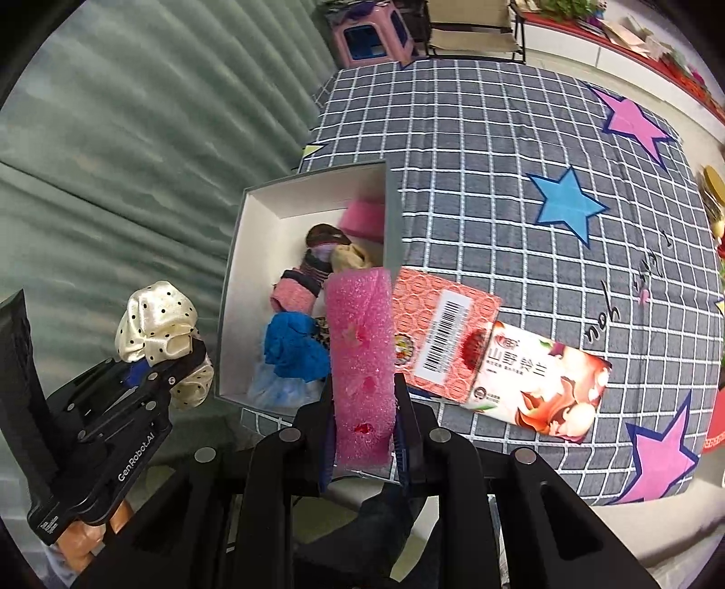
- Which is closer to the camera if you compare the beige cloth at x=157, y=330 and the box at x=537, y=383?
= beige cloth
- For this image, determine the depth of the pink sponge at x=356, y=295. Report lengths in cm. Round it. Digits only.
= 8
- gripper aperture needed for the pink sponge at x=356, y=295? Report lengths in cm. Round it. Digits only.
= 2
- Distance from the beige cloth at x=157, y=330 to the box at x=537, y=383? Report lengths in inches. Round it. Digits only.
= 12
